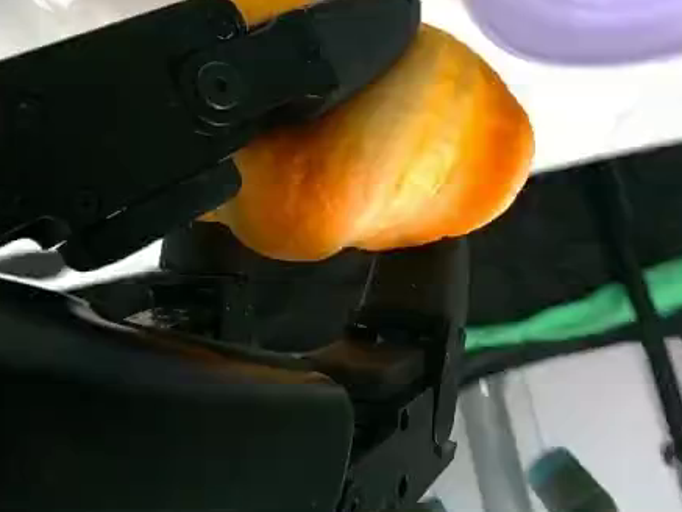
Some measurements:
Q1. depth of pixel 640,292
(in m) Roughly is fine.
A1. 0.65

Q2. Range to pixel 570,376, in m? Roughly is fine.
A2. 2.12

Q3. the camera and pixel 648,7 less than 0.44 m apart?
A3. Yes

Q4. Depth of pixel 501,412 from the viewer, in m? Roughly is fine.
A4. 1.73

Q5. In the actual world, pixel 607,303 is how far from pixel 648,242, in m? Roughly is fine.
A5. 0.08

